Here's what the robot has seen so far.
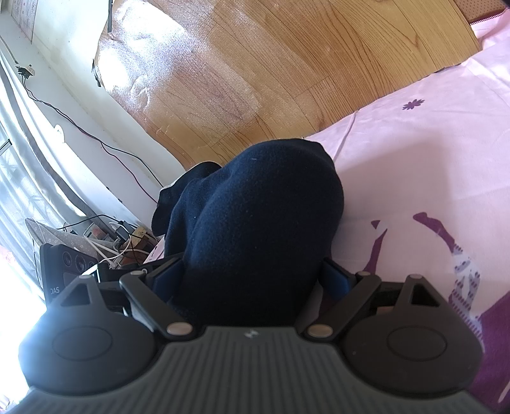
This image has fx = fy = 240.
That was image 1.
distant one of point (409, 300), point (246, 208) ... point (246, 208)
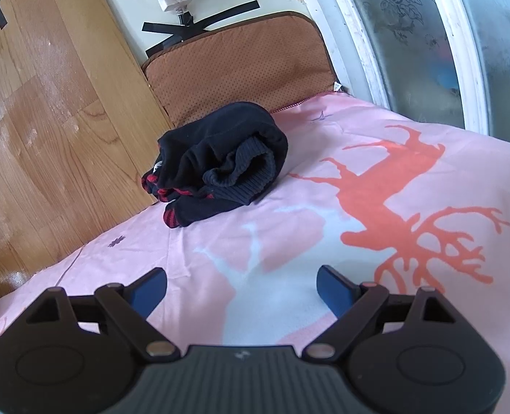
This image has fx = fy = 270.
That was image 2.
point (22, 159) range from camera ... 35.2 centimeters
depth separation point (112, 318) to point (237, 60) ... 31.8 centimeters
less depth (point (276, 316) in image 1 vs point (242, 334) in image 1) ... point (242, 334) in image 1
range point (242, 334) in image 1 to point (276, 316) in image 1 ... 5.6 centimeters
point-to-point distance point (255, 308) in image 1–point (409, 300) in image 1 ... 6.7 centimeters
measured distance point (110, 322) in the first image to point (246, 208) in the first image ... 7.6 centimeters
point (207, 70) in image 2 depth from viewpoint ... 38.1 centimeters
